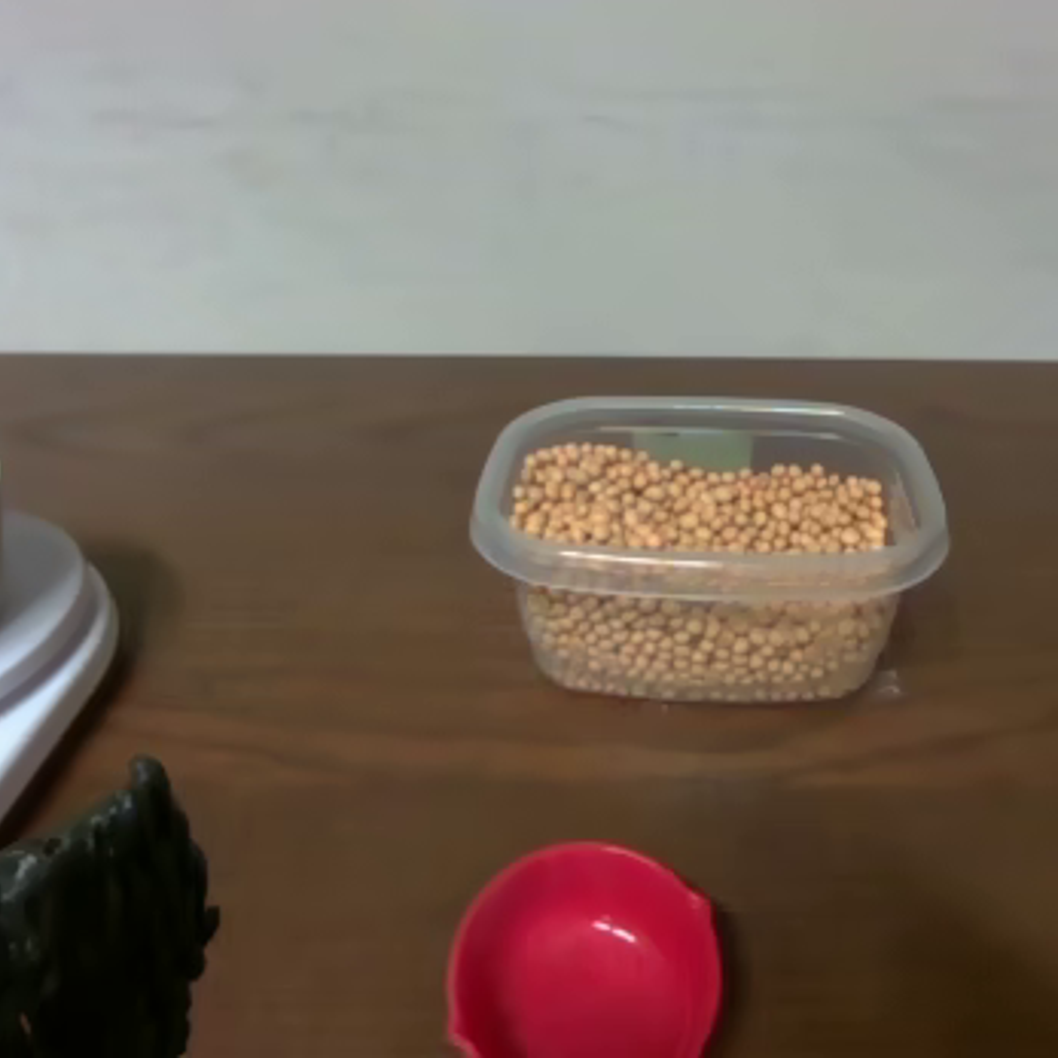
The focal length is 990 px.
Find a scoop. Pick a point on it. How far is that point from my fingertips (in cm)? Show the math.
Where the fingertips would meet: pixel (661, 867), depth: about 9.5 cm
Scoop: pixel (583, 955), depth: about 25.4 cm
Forward = object depth - fingertip depth = 25.4 - 9.5 = 15.9 cm
Right of the fingertips: about -2.0 cm
Down from the fingertips: about 8.2 cm
Straight-line distance = sqrt(forward^2 + right^2 + down^2) = sqrt(15.9^2 + (-2.0)^2 + 8.2^2) = 18.0 cm
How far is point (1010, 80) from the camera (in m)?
0.548
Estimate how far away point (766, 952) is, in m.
0.272
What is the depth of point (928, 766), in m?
0.332
